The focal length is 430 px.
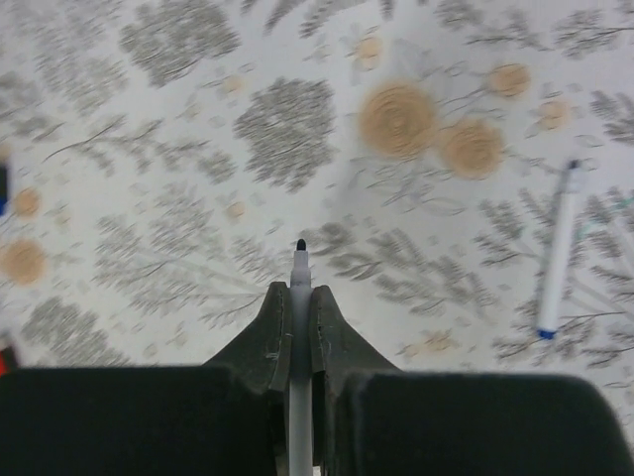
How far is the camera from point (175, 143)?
9.92 inches

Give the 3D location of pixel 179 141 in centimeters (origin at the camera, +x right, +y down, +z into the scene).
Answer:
(-8.1, -5.7, 25.1)

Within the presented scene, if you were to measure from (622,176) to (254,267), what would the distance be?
0.19 m

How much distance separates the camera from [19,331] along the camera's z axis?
0.900 feet

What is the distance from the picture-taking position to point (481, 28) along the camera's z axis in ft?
0.72

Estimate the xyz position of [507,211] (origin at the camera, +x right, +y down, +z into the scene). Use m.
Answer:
(0.096, -0.013, 0.218)

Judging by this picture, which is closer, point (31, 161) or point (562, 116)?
point (562, 116)

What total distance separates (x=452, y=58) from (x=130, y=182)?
19.6cm

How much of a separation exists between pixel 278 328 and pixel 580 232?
179 mm

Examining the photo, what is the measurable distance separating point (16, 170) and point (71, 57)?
3.22 inches

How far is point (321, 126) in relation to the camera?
236mm

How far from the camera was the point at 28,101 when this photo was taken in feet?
0.89

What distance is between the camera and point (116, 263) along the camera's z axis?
0.854 ft

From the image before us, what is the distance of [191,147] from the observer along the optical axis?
25.0 cm

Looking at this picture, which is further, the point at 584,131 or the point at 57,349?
the point at 57,349

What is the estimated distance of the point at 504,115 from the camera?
0.22 metres

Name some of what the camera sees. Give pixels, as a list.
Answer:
- white pen [300, 266]
